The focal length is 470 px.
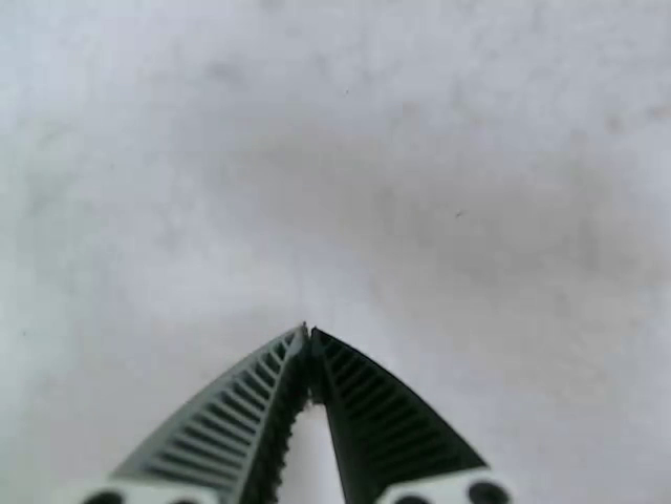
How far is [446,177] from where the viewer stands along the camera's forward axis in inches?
5.63

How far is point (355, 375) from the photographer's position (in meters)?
0.11

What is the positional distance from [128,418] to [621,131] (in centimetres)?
16.7

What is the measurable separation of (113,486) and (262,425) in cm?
2.7

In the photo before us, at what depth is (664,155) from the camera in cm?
13.7

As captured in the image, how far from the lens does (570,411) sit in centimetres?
12.7

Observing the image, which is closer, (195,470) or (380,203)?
(195,470)

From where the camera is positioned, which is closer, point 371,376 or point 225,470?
point 225,470

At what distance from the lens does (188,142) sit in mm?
155

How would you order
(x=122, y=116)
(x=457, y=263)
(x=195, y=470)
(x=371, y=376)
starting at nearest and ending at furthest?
(x=195, y=470), (x=371, y=376), (x=457, y=263), (x=122, y=116)

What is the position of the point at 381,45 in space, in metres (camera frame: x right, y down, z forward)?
(0.015, -0.067, 0.154)

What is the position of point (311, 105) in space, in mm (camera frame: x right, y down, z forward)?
(-8, -48, 153)

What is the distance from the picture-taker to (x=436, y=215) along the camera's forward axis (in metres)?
0.14

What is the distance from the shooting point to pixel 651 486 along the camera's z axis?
12.1 centimetres

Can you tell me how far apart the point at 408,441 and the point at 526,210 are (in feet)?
0.26

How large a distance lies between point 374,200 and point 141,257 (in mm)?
75

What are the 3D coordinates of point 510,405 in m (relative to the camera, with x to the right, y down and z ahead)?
(0.047, 0.041, 0.128)

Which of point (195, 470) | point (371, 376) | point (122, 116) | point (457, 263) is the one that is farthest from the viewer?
point (122, 116)

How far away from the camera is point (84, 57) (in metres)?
0.17

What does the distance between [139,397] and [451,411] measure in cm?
9.0

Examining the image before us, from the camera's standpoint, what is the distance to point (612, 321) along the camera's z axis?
0.426 ft
